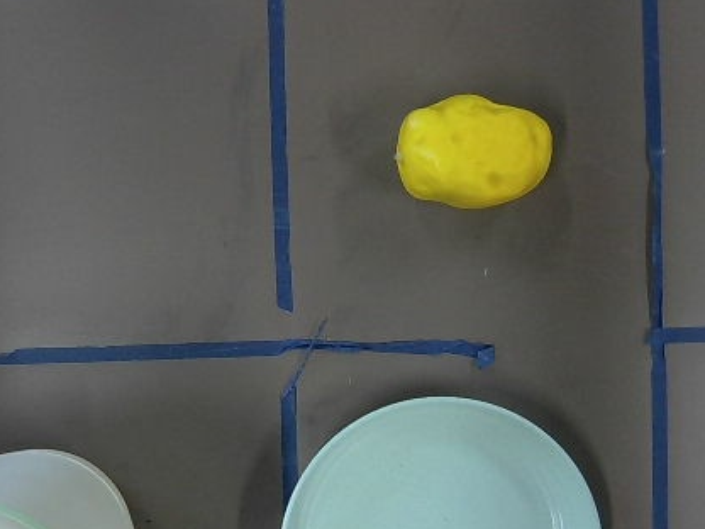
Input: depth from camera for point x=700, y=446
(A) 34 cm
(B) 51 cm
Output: (B)
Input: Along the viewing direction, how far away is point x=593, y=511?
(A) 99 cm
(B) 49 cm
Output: (B)
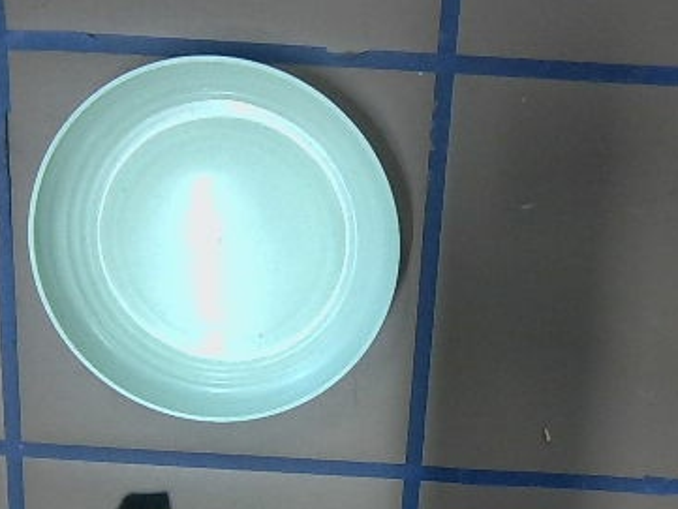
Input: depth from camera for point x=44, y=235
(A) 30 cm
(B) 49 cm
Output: (B)
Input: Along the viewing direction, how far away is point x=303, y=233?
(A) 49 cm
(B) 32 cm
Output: (A)
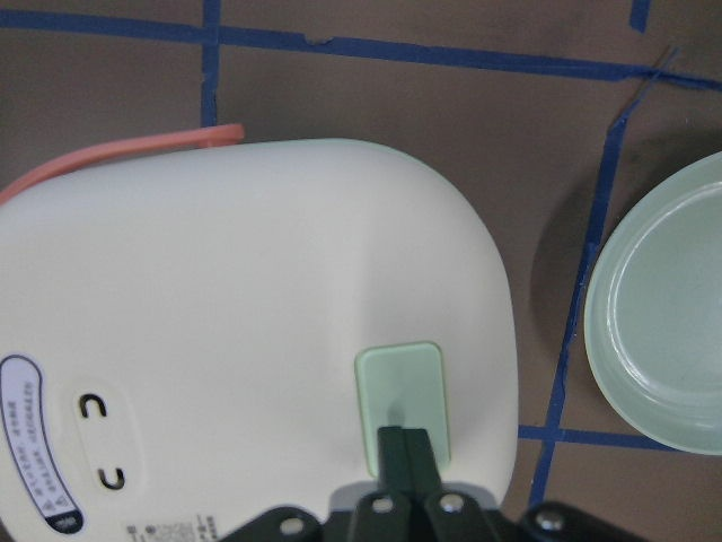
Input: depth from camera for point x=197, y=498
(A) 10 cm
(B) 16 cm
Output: (B)
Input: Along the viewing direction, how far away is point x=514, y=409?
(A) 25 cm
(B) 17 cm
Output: (B)
